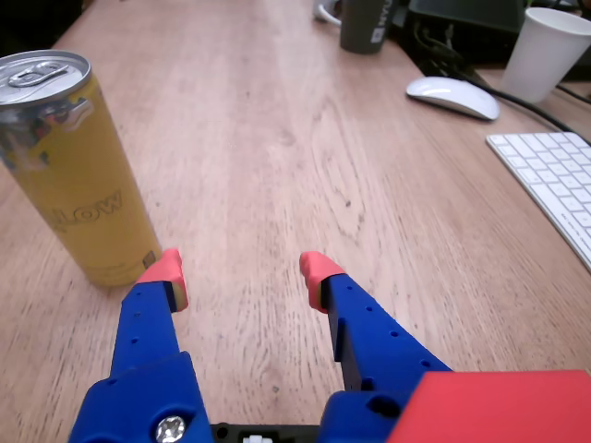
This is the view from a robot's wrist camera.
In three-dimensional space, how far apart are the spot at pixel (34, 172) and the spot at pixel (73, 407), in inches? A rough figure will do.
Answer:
It's about 5 in.
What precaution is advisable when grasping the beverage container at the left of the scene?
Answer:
Grip it gently and keep it upright.
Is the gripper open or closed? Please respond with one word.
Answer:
Open
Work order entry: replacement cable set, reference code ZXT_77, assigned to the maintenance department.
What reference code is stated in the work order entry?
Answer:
The stated reference code is ZXT_77.
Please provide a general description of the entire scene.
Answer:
A wooden table holds a yellow can on the left, with a white computer mouse and a white keyboard on the right. A dark cup, a white cup and some black cables appear toward the back. Blue gripper parts with red tips are visible in the foreground.
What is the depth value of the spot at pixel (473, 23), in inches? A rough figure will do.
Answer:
19 in.
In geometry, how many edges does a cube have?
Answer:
Twelve edges
